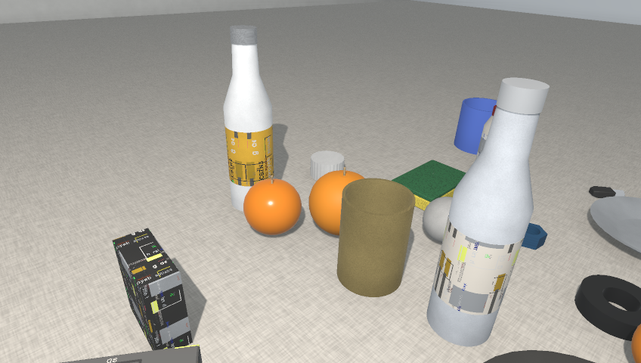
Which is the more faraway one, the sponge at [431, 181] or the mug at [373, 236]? The sponge.
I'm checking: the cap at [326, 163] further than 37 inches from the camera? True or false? False.
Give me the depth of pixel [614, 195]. Approximately 23.5 inches.
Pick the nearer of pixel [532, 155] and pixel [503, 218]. Pixel [503, 218].
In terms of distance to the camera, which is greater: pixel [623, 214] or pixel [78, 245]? Pixel [623, 214].
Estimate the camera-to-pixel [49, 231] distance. Approximately 19.2 inches.
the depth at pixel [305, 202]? Approximately 22.3 inches.
